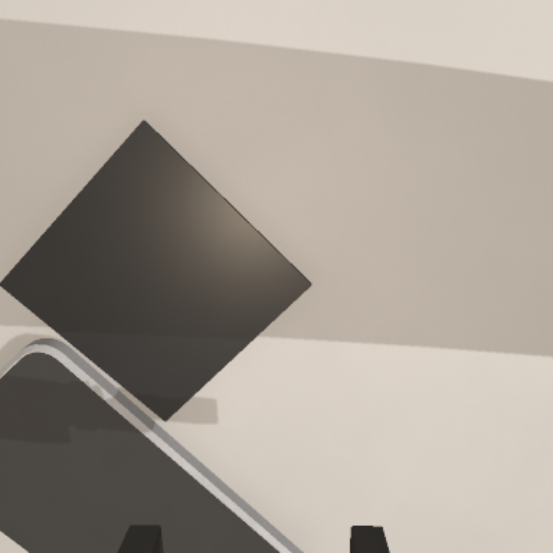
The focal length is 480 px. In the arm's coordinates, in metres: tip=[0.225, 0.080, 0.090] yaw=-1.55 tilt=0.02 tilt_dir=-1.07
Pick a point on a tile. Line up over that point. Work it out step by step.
Tile: pixel (154, 275)
Going straight down, the gripper lands at: (262, 429)
Error right in the picture ≈ -0.033 m
Error up in the picture ≈ 0.059 m
Picture right, in the arm's axes = (cos(yaw), sin(yaw)) = (cos(-1.55), sin(-1.55)) = (0.021, -1.000)
Picture up, in the arm's axes = (-sin(yaw), cos(yaw)) = (1.000, 0.021)
Move = error right · picture right + error up · picture up = -0.033 · (0.021, -1.000) + 0.059 · (1.000, 0.021) = (0.058, 0.034) m
New position = tip + move = (0.225, 0.080) + (0.058, 0.034) = (0.283, 0.114) m
Distance to move = √(0.058² + 0.034²) = 0.067 m
Lined up to begin with (within 0.02 m)? 0.067 ≥ 0.02, so no
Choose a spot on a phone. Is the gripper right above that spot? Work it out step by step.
Phone: pixel (82, 465)
Going straight down, the gripper lands at: (262, 429)
Error right in the picture ≈ -0.062 m
Error up in the picture ≈ -0.008 m
Picture right, in the arm's axes = (cos(yaw), sin(yaw)) = (cos(-1.55), sin(-1.55)) = (0.021, -1.000)
Picture up, in the arm's axes = (-sin(yaw), cos(yaw)) = (1.000, 0.021)
Move = error right · picture right + error up · picture up = -0.062 · (0.021, -1.000) + (-0.008) · (1.000, 0.021) = (-0.009, 0.062) m
New position = tip + move = (0.225, 0.080) + (-0.009, 0.062) = (0.216, 0.142) m
Distance to move = √((-0.009)² + 0.062²) = 0.063 m
Lined up (within 0.02 m)? 0.063 ≥ 0.02, so no
